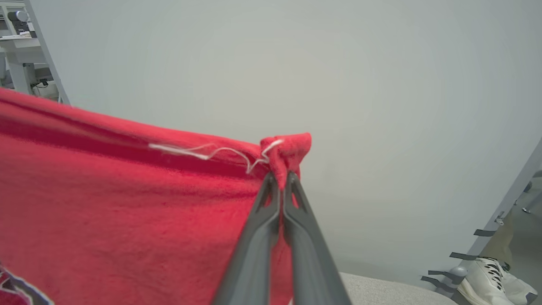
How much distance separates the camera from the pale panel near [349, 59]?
It's roughly 43.0 cm from the lens.
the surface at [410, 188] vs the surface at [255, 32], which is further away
The surface at [410, 188] sits farther back.
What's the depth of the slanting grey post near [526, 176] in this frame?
44.0 cm.
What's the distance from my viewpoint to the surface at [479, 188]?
47.8 cm from the camera.
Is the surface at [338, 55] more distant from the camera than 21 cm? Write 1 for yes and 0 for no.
1
